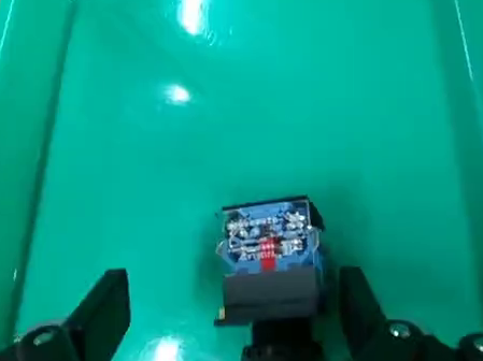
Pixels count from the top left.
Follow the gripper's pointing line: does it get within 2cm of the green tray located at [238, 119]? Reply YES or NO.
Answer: NO
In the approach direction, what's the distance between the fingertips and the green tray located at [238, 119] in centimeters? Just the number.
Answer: 4.7
